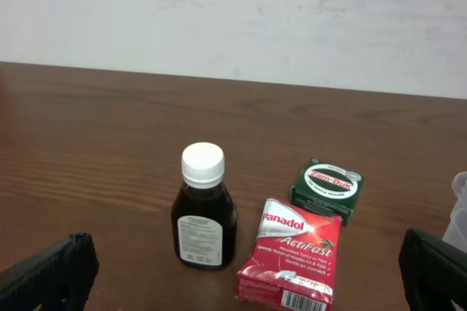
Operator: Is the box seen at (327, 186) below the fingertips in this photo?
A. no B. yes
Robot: A.
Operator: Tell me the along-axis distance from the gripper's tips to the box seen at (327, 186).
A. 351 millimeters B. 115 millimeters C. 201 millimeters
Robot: C.
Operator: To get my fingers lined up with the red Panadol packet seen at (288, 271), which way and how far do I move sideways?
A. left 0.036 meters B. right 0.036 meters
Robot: B.
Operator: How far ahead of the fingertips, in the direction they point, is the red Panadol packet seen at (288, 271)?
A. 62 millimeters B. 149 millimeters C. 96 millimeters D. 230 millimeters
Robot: C.
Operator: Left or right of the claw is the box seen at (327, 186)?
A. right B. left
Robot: A.
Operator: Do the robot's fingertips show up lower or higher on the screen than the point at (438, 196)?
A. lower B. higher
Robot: A.
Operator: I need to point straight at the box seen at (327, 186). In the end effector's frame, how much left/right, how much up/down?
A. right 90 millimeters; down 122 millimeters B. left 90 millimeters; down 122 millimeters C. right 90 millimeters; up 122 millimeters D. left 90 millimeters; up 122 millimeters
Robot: A.
